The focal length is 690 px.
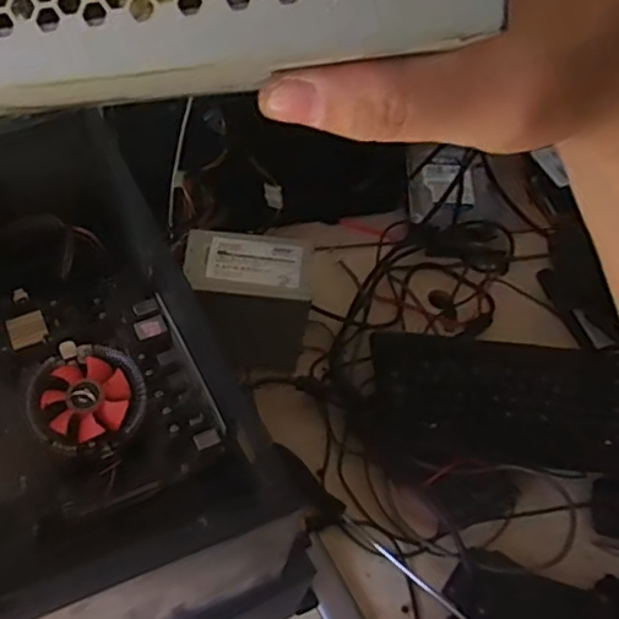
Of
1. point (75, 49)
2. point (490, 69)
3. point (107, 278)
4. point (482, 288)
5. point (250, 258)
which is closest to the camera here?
point (75, 49)

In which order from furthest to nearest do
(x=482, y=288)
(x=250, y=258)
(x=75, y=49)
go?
(x=482, y=288), (x=250, y=258), (x=75, y=49)

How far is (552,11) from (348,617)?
0.635 m

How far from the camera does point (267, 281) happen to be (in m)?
0.732

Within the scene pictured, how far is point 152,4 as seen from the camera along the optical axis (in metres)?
0.130

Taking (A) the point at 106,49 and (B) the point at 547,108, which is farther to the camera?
(B) the point at 547,108

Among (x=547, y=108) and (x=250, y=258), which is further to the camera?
(x=250, y=258)

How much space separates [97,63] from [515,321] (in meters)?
0.865

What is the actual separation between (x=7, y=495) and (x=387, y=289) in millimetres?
531

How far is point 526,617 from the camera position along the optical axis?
69.2 cm

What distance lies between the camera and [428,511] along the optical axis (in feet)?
2.472

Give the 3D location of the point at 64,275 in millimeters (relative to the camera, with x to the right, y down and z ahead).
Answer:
(-237, -33, 629)

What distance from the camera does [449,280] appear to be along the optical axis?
0.961 meters

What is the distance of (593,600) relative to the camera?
0.693 m

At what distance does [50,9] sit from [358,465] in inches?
27.59

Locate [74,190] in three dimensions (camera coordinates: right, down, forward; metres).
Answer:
(-0.229, -0.114, 0.636)

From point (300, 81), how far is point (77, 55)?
5.8cm

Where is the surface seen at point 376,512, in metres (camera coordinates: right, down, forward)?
(0.062, 0.215, 0.760)

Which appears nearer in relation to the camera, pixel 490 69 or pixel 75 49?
pixel 75 49

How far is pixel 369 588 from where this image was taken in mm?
711

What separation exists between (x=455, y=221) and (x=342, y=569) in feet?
1.461

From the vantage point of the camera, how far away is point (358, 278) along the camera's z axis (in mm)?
906

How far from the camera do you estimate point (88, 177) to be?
0.629 m
